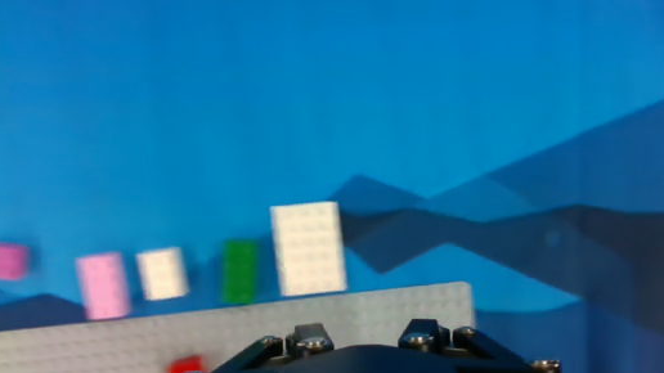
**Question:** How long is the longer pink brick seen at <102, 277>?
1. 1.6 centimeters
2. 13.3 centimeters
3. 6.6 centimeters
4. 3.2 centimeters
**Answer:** 4. 3.2 centimeters

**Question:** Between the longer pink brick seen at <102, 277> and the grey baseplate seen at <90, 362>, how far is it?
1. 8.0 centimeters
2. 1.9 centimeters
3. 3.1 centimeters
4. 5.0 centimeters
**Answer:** 4. 5.0 centimeters

